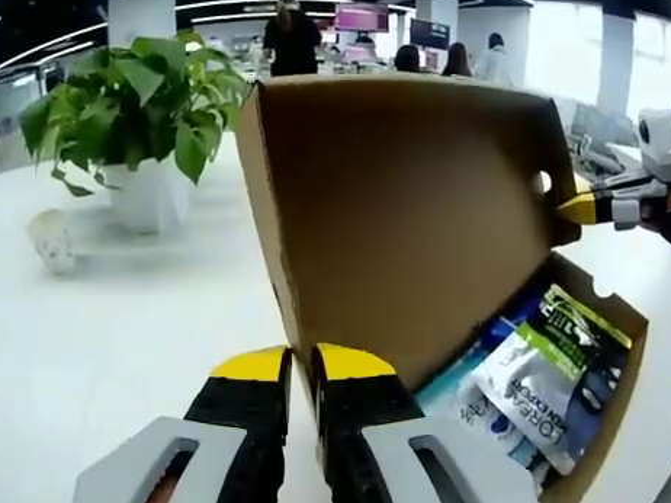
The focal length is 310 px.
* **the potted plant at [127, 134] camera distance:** 0.286 m
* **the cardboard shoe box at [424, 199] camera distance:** 0.183 m
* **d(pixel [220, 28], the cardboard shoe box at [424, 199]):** 6.663 m
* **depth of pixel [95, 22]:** 2.974 m
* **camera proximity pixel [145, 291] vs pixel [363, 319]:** pixel [363, 319]
